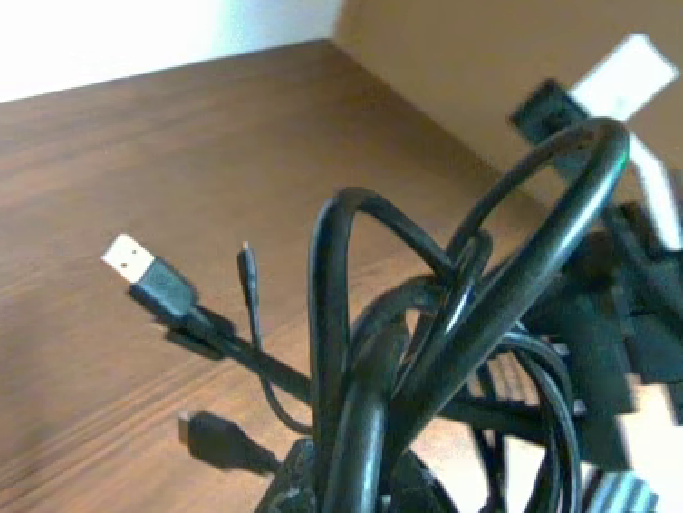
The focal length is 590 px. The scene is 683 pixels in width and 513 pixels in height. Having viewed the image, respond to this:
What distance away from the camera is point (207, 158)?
0.731m

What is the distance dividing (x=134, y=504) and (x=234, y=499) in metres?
0.074

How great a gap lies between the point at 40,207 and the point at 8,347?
166 mm

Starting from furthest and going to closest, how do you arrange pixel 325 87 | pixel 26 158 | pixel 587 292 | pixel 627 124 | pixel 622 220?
pixel 325 87 → pixel 627 124 → pixel 26 158 → pixel 622 220 → pixel 587 292

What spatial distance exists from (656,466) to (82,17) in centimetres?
81.8

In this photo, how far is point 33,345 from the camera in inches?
19.41

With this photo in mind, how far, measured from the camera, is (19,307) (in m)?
0.512

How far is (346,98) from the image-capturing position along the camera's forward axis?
948 mm

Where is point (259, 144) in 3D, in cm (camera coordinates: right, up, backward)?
(-10.7, 14.9, -78.8)

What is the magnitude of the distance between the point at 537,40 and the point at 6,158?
2.338 feet

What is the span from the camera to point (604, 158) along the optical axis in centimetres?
9.2

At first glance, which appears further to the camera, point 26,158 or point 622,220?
point 26,158

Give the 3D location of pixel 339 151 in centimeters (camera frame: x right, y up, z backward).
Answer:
(-0.2, 14.9, -84.0)

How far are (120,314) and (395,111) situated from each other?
602 millimetres

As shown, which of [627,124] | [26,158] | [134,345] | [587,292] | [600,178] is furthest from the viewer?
[627,124]

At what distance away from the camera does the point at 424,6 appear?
3.103ft

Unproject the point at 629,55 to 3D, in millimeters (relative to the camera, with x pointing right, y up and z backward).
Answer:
(101, 70, -202)

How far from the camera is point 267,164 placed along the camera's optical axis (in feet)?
2.500

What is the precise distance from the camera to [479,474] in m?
0.552

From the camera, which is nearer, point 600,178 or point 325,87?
point 600,178

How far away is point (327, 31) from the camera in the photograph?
1059 mm

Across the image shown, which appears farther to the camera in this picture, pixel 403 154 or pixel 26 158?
pixel 403 154

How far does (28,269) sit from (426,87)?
2.270ft
